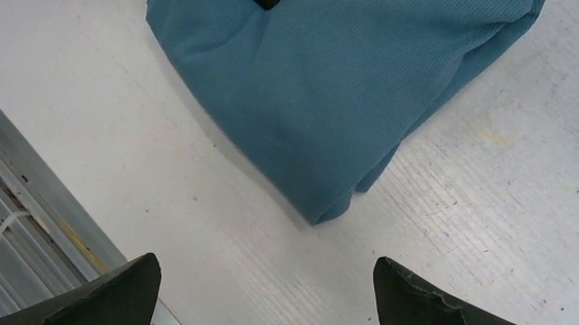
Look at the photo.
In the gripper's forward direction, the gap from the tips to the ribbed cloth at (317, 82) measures 14.1 centimetres.
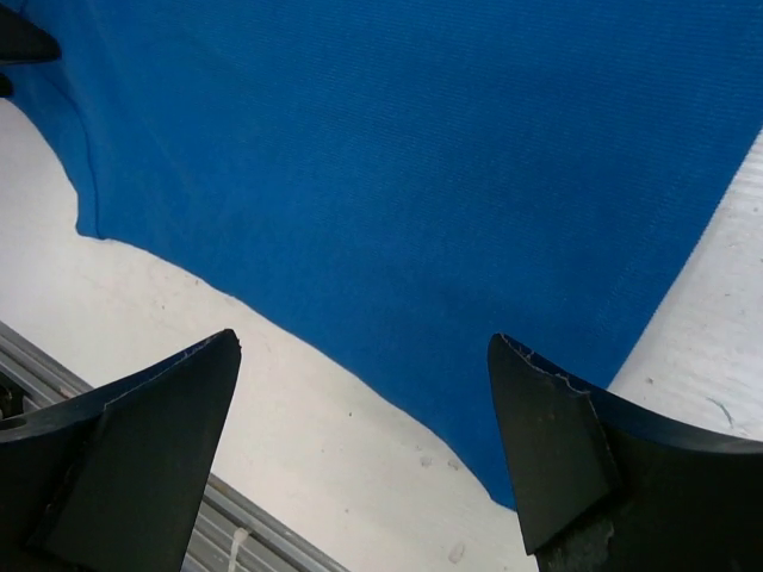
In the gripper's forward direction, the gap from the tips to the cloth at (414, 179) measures 9.5 centimetres.
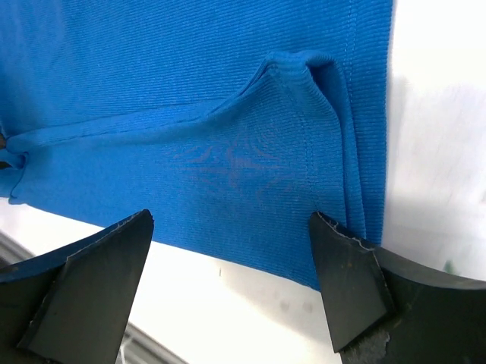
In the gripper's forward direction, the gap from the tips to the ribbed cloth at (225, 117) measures 4.7 centimetres.
